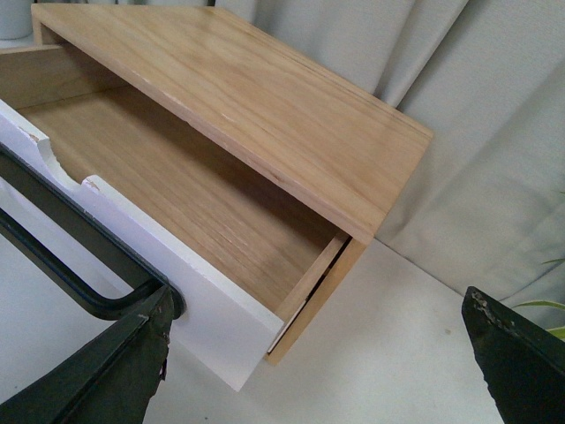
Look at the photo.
**Question:** Tell me how far into the scene the black handle near (56,273) sits, measured from the camera.
**Answer:** roughly 18.5 centimeters

**Question:** Relative to the camera, is the spot at (387,85) nearer than the spot at (231,312)? Answer yes or no.
**Answer:** no

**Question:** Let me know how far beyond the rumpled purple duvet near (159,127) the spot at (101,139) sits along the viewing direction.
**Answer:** I don't see any rumpled purple duvet in this image.

